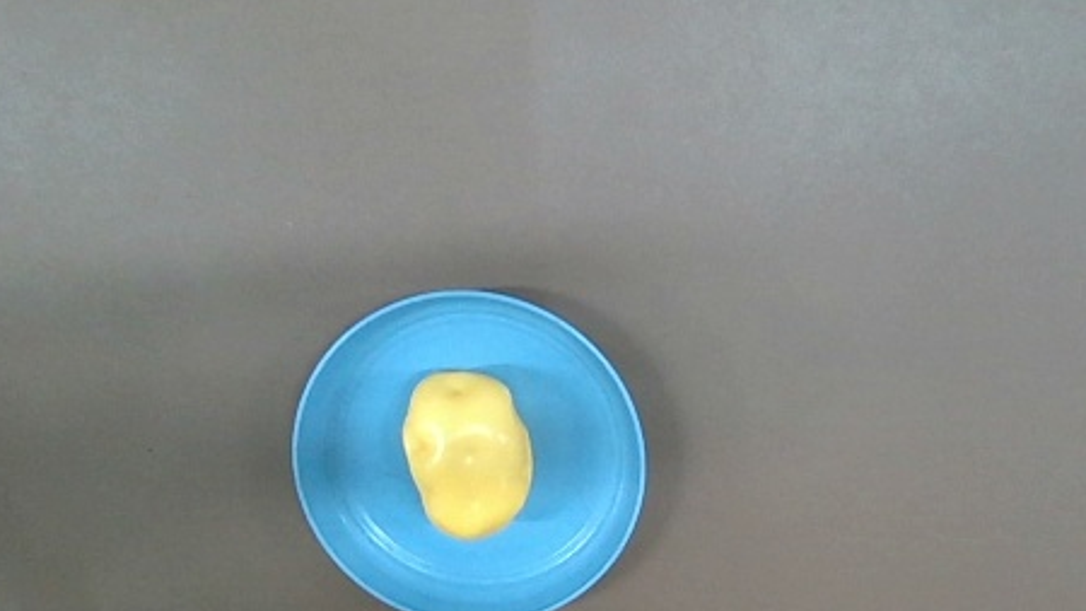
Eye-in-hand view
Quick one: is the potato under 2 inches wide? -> No
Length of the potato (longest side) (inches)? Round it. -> 4
